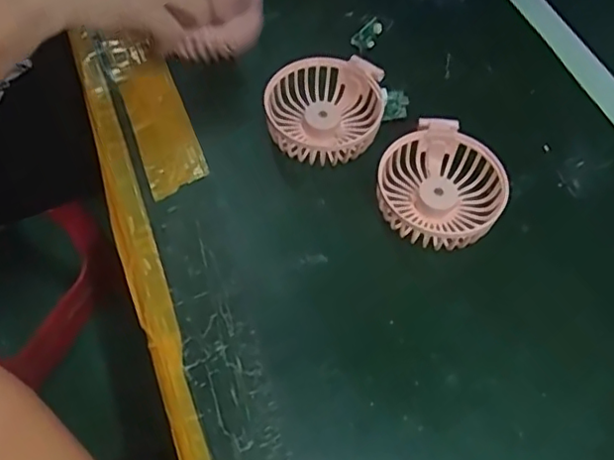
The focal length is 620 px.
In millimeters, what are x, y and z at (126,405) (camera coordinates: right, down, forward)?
(-305, 296, 1041)

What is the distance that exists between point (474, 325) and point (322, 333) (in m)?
0.101

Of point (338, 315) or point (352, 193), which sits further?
point (352, 193)

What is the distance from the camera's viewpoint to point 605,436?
369mm

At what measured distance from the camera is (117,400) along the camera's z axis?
3.399 feet

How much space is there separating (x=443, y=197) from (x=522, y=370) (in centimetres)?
12.9

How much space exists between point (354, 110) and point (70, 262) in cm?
90.6

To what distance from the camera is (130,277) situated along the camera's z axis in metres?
0.425

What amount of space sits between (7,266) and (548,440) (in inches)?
42.80

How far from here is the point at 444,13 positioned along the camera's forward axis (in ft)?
1.863

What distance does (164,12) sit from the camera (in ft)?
1.506

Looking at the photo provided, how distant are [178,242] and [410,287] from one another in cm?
16.4

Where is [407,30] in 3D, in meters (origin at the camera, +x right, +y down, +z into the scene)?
(0.091, -0.180, 0.557)

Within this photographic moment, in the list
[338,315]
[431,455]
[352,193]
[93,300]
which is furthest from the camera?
[93,300]

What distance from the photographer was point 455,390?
15.22 inches

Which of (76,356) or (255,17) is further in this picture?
(76,356)

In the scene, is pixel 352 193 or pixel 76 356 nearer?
pixel 352 193

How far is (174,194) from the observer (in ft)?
1.502

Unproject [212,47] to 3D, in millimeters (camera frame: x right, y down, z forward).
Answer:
(-78, -151, 509)

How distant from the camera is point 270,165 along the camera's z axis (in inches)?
18.63

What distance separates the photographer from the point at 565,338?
40.8 centimetres

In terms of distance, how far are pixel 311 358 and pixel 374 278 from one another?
7.4 cm

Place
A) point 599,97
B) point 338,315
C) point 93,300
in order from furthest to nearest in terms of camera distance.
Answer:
point 93,300, point 599,97, point 338,315
